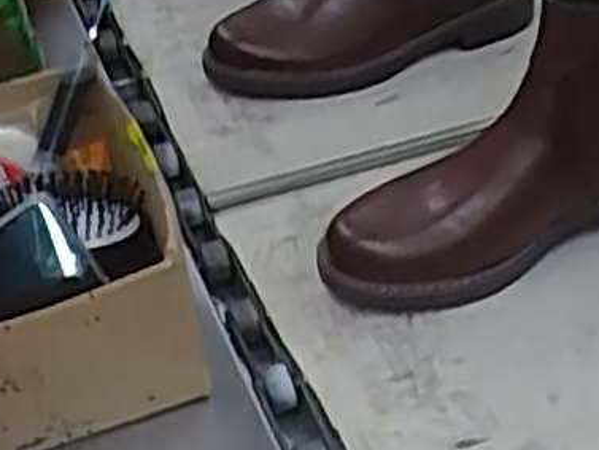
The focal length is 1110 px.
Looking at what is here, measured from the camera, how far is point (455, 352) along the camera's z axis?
2.170 ft

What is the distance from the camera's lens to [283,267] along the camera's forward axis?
71.5 centimetres

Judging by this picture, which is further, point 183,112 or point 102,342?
point 183,112

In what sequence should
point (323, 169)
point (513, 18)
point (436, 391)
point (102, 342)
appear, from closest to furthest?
1. point (102, 342)
2. point (436, 391)
3. point (323, 169)
4. point (513, 18)

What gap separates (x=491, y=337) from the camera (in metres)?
0.667

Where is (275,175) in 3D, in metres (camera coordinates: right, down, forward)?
(-0.017, -0.035, 0.793)

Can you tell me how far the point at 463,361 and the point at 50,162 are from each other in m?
0.265

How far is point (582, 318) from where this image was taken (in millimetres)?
671

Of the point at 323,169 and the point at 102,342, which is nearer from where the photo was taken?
the point at 102,342

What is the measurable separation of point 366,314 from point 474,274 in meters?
0.069

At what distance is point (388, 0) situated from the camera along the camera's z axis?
84.8cm

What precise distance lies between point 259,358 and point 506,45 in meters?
0.353

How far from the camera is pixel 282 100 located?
84.4cm

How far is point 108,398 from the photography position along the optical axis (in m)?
0.576

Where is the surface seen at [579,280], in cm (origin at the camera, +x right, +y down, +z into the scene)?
(16.8, 3.3, 69.6)

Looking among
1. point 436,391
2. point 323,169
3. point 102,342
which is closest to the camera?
point 102,342

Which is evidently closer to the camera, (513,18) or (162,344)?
(162,344)

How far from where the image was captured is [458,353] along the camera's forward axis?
2.169ft

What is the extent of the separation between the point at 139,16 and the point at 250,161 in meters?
0.227

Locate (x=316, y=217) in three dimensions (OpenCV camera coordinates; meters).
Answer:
(0.011, -0.005, 0.737)

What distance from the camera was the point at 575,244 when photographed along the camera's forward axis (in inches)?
28.07

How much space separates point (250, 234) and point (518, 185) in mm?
182

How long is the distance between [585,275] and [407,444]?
0.165 meters
